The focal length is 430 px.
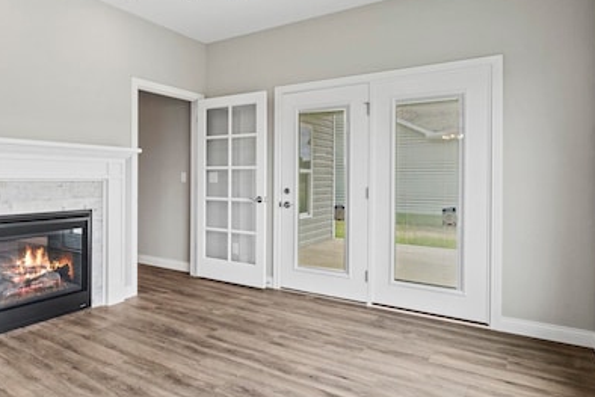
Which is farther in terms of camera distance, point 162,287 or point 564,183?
point 162,287

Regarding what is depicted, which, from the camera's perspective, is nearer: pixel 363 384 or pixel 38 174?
pixel 363 384

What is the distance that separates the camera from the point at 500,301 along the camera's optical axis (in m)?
3.58

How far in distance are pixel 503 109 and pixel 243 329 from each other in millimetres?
2623

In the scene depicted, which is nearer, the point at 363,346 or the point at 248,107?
the point at 363,346

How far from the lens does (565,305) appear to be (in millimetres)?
3390

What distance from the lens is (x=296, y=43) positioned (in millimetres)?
4446

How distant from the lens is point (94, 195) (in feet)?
12.2

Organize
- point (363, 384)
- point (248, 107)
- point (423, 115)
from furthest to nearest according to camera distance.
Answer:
point (248, 107)
point (423, 115)
point (363, 384)

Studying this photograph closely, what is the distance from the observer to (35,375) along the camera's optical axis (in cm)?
245

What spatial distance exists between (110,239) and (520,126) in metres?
3.52

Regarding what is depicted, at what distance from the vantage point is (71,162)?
3468 millimetres

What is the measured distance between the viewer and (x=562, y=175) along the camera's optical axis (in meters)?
3.35

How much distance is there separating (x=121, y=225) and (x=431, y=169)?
2819 mm

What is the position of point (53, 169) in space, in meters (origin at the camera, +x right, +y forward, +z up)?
(-1.99, 3.33, 0.23)

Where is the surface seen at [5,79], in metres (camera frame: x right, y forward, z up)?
(-2.23, 3.04, 0.91)

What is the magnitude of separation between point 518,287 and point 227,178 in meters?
2.93

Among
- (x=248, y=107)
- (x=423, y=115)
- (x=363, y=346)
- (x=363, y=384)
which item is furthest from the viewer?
(x=248, y=107)

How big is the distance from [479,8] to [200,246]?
142 inches

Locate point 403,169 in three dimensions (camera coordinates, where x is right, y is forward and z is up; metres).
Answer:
(0.91, 3.92, 0.26)

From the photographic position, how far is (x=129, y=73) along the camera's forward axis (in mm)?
4046

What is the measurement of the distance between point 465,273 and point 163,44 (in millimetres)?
3621

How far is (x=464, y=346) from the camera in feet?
10.6
